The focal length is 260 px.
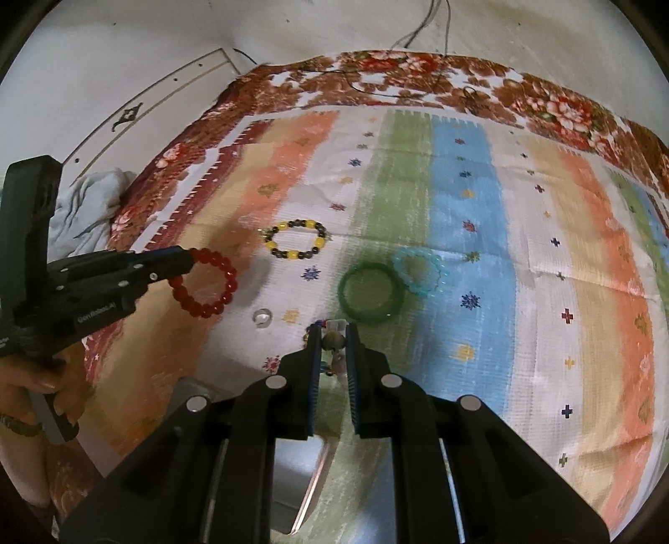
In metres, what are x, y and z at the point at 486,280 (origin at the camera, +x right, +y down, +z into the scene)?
(0.181, 0.011, 0.268)

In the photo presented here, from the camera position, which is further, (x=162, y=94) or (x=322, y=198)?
(x=162, y=94)

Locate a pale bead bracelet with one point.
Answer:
(335, 341)

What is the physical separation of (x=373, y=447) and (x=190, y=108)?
1150 millimetres

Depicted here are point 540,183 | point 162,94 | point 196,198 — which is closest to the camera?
point 540,183

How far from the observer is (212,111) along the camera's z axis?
750mm

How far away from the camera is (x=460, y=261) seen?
289 mm

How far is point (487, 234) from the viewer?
30.3cm

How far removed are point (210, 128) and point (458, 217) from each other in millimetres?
756

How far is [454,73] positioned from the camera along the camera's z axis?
0.588 metres

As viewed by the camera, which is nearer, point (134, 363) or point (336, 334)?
point (336, 334)

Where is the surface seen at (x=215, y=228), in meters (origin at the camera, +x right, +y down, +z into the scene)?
(-0.200, -0.071, 0.398)

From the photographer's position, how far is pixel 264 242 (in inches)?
14.07

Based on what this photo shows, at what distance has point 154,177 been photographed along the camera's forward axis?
0.564m

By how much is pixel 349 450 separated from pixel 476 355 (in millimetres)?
158

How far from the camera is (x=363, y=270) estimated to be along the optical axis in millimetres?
307

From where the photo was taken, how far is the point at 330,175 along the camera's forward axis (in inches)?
16.47

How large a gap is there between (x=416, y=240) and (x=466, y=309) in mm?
111
